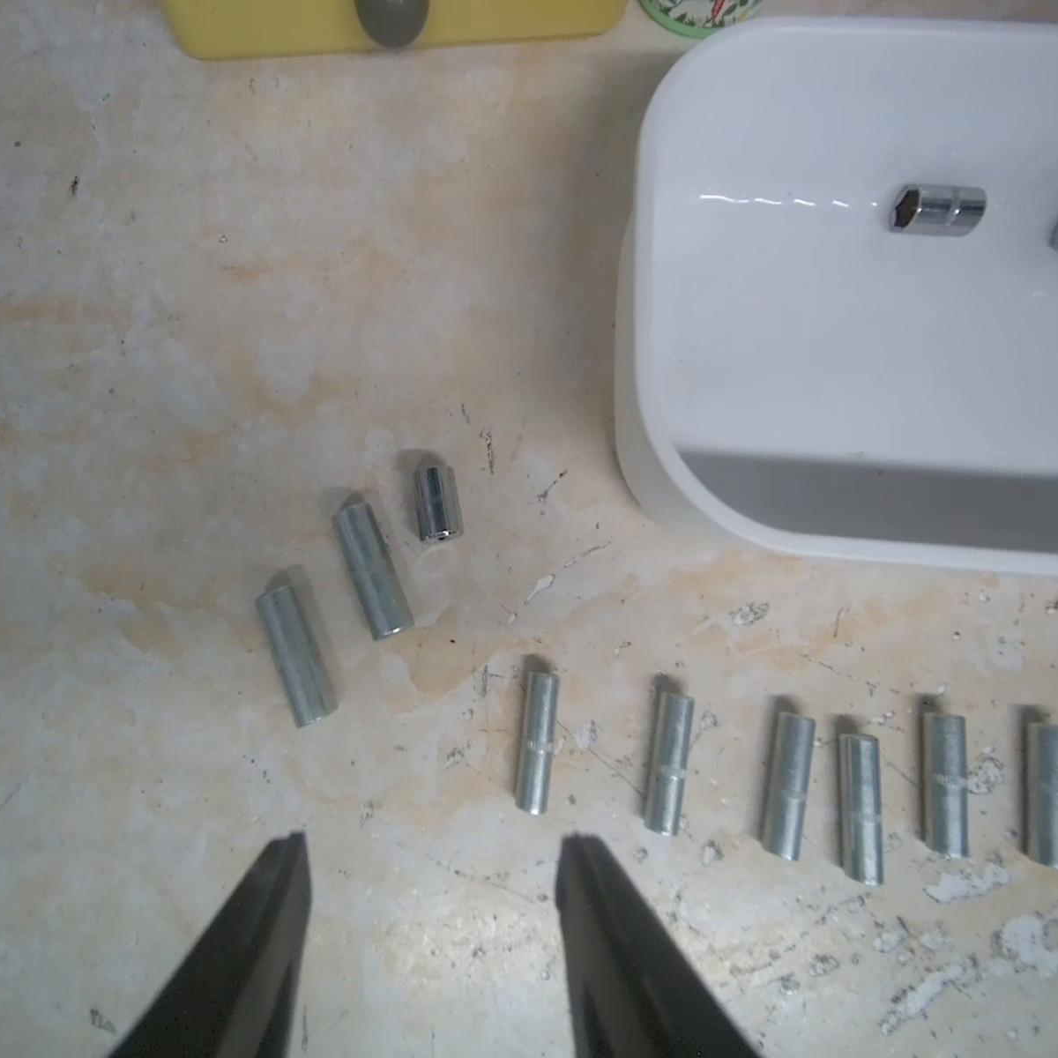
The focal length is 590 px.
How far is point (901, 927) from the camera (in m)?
0.214
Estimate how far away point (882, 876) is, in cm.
21.6
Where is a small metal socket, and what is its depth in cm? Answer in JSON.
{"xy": [932, 207], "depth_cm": 24.2}
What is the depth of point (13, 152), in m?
0.263
